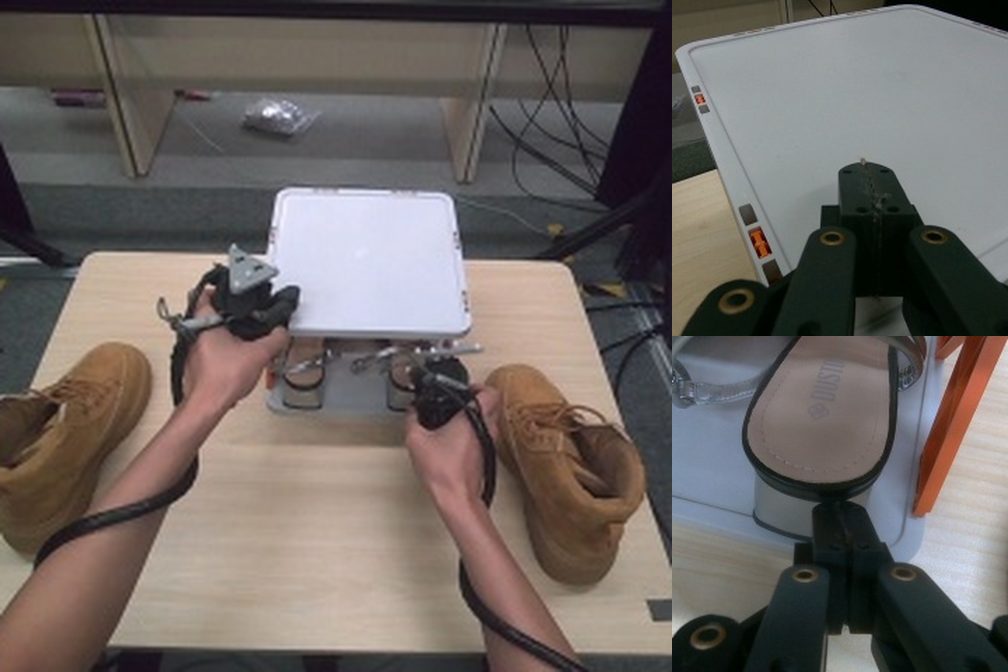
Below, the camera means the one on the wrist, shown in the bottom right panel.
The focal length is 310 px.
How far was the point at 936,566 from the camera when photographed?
15.4 cm

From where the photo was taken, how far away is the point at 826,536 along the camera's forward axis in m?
0.08

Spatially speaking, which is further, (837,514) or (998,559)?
(998,559)

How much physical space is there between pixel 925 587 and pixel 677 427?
15.1cm

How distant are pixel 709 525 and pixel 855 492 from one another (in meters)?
0.08

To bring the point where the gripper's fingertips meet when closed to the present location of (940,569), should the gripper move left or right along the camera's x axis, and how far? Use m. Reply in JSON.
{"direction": "right", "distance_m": 0.051}

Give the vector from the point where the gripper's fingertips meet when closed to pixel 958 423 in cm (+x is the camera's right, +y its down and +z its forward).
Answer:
(4.9, -3.8, 1.1)

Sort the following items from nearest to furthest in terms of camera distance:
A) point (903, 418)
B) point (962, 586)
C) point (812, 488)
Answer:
point (812, 488)
point (962, 586)
point (903, 418)

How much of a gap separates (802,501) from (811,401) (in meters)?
0.03

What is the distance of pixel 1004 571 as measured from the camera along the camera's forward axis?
0.513ft

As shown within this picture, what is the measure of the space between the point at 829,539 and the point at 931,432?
9.8 cm

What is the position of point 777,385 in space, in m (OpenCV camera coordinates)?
(-0.020, -0.039, 0.097)

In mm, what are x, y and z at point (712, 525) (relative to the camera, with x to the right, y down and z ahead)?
(-60, 10, 137)

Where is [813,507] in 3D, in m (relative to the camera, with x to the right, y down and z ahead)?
(-0.008, 0.001, 0.094)

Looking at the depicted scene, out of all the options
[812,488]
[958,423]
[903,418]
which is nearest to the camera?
[812,488]

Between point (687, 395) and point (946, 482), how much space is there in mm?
144

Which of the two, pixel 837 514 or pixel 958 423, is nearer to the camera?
pixel 837 514

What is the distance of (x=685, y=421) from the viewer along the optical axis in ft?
0.52

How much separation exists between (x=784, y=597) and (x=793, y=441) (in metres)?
0.04

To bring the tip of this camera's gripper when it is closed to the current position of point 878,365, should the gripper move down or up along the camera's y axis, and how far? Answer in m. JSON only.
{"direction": "up", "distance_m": 0.056}

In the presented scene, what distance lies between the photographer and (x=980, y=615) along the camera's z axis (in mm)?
147

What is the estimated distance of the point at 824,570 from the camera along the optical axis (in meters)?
0.07

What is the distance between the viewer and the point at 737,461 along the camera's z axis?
0.501ft

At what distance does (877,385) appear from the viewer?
10.3cm

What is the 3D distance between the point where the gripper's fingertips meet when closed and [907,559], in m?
0.05

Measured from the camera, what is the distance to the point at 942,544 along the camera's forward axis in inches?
6.24

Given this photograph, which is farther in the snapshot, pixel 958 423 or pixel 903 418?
pixel 903 418
